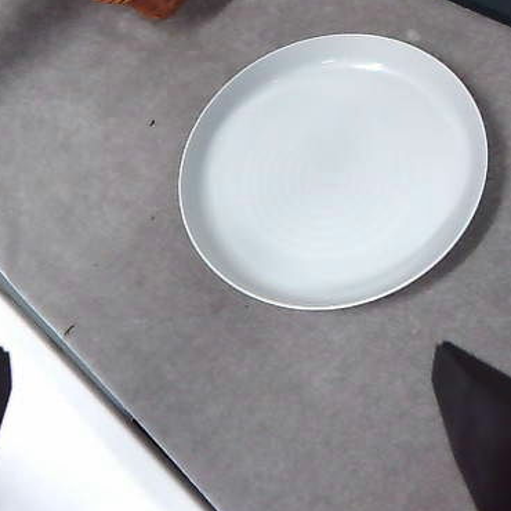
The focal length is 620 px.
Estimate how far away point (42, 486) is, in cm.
37.2
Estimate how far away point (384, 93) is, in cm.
39.6
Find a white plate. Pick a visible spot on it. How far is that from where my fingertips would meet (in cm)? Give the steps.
Where the fingertips would meet: pixel (227, 364), depth ≈ 12.3 cm
White plate: pixel (336, 162), depth ≈ 39.0 cm
Forward = object depth - fingertip depth = 39.0 - 12.3 = 26.7 cm
Right of the fingertips ≈ 7.0 cm
Down from the fingertips ≈ -6.3 cm
Straight-line distance = √(forward² + right² + down²) = √(26.7² + 7.0² + (-6.3)²) = 28.3 cm
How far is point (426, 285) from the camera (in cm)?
34.4
